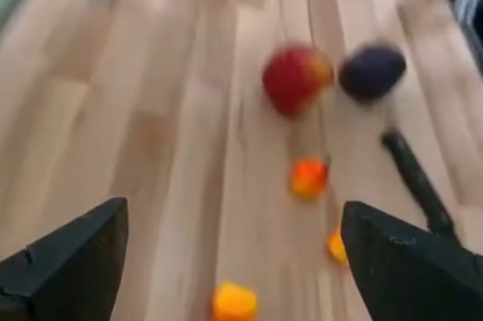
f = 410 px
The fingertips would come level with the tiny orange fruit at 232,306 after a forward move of 11 cm.
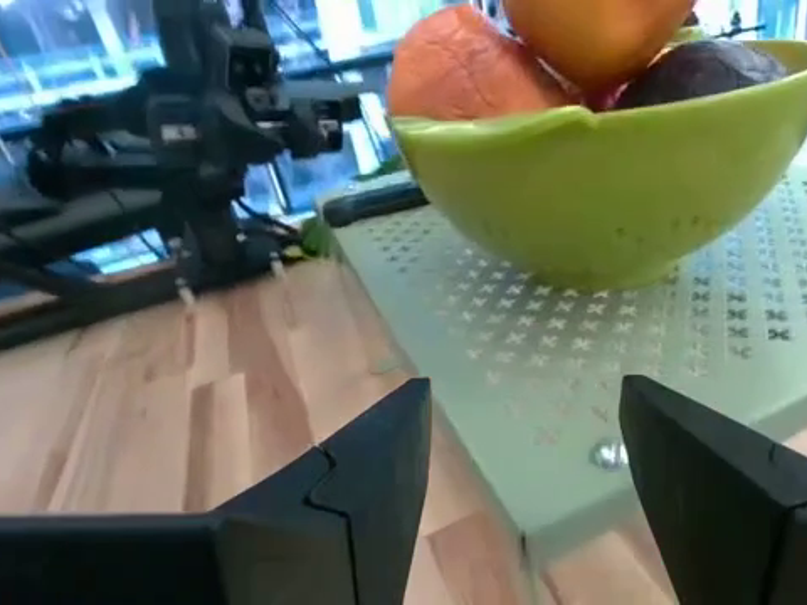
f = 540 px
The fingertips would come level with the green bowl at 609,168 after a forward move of 4 cm.
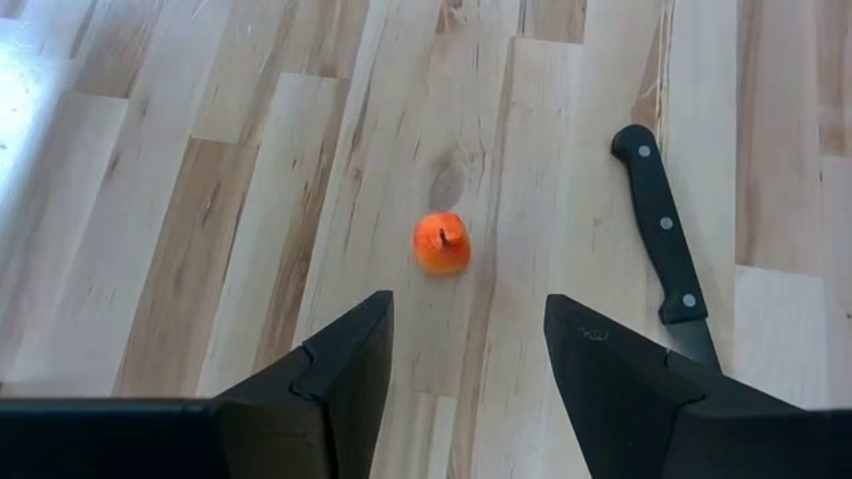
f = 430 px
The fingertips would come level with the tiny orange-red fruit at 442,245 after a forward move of 9 cm.
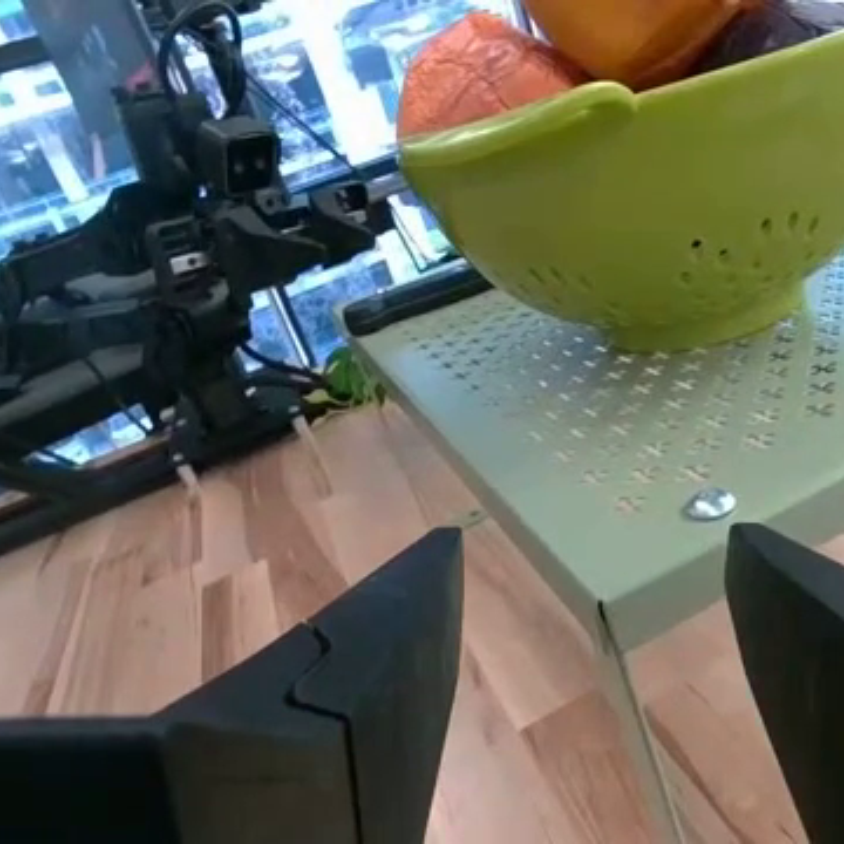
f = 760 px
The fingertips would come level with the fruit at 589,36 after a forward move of 10 cm.
